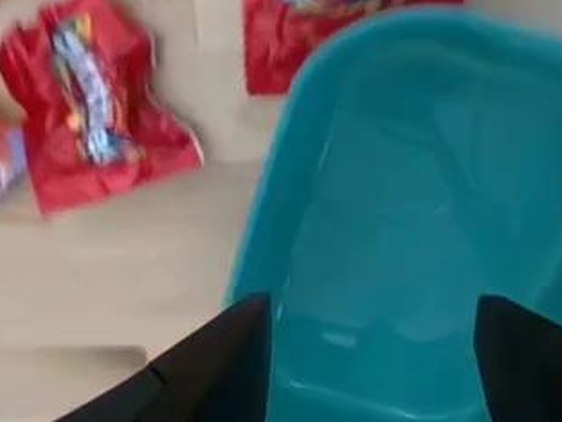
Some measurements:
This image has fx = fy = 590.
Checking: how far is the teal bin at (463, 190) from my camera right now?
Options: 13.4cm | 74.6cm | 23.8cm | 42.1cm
23.8cm
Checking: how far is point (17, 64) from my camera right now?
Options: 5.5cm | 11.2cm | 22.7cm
22.7cm
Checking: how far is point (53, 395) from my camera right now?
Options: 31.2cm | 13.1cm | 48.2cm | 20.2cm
31.2cm
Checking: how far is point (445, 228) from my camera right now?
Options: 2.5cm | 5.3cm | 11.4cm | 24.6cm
24.6cm
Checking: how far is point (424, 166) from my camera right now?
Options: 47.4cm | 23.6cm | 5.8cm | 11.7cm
23.6cm
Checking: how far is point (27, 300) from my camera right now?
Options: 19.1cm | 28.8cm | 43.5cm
28.8cm
